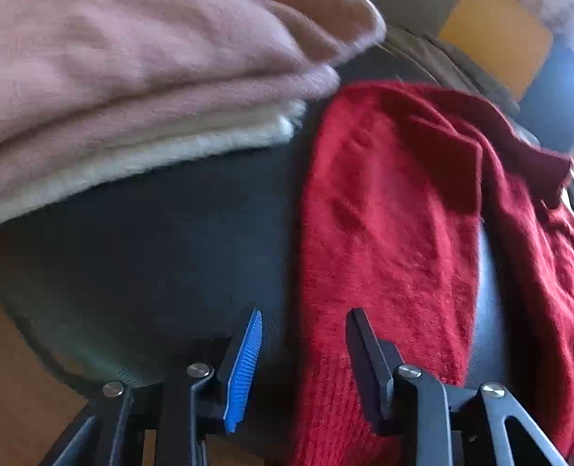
camera to the surface at (104, 254) longer than camera to the red sleeve at pixel (370, 262)? Reply YES or NO. NO
I'm wondering how far the surface at (138, 406) is from the red sleeve at pixel (370, 262). About 148 millimeters, straight-line.
Which of the surface at (318, 301) and the surface at (355, 197) is at the front, depth-wise? The closer one is the surface at (318, 301).
The surface at (227, 180) and the surface at (138, 406): which one is nearer to the camera? That would be the surface at (138, 406).
Could you estimate how far the surface at (365, 208) is from the camera? I'd say 193 millimeters.
What is the depth value of the surface at (477, 321)? 177 millimeters or so.
How far are the surface at (355, 197) and the surface at (365, 208) from each other? It comes to 10 millimeters.
